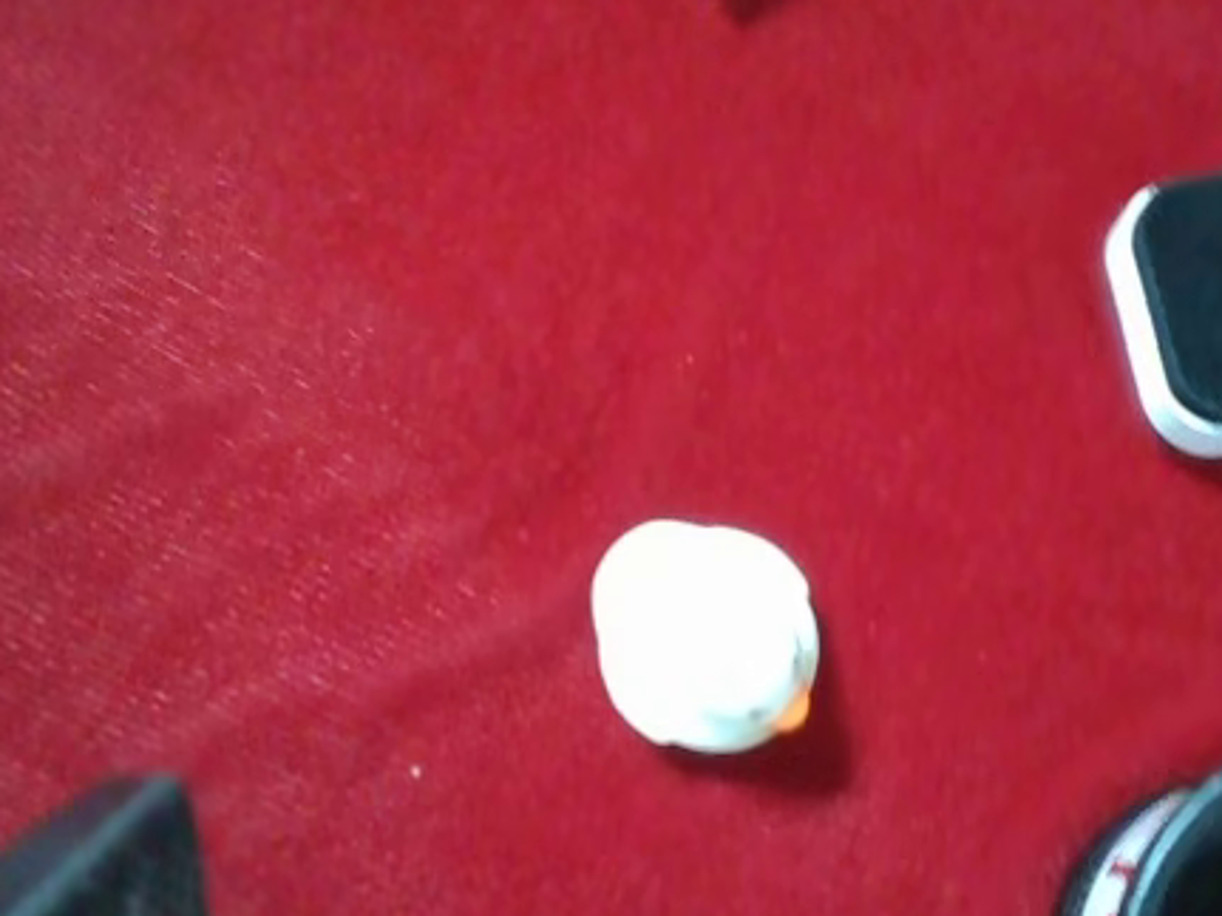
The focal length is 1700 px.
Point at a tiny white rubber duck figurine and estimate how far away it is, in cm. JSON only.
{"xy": [701, 608], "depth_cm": 34.5}
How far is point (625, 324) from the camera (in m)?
0.397
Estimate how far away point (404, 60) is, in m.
0.413
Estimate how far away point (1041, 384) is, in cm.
39.4
